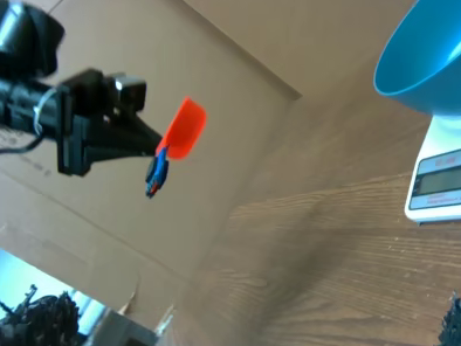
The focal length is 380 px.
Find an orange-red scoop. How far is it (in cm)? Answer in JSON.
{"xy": [187, 125], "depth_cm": 37.2}
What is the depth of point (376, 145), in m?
0.53
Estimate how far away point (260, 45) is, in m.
0.99
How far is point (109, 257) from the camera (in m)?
0.90
